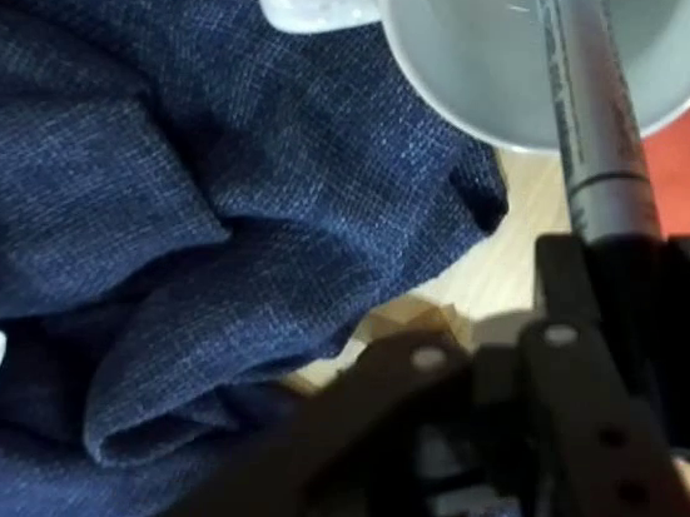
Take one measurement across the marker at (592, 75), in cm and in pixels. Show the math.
Real size ≈ 1.5 cm
Edge pixels: (550, 85), (619, 70)
Size in pixels = √((619 − 550)² + (85 − 70)²) = 71 px
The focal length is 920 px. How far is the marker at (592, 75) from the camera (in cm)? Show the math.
Depth = focal length × real size ÷ size in pixels = 920 × 1.5 ÷ 71 = 19.4 cm
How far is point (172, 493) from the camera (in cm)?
39.0
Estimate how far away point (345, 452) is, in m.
0.101
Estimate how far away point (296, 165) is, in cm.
35.2
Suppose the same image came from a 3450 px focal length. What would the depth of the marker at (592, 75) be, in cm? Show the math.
Depth = focal length × real size ÷ size in pixels = 3450 × 1.5 ÷ 71 = 72.9 cm
